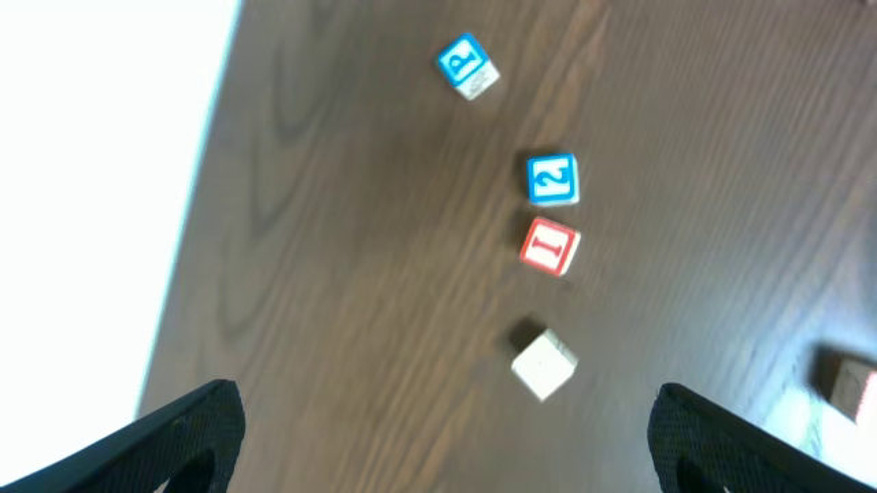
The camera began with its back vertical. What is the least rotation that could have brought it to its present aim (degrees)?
About 67 deg.
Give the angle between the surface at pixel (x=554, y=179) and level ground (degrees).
About 1 deg.
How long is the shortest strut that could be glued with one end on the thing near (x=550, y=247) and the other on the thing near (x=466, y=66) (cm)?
About 10.7 cm.
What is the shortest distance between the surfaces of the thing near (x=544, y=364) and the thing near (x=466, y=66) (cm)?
About 17.7 cm.
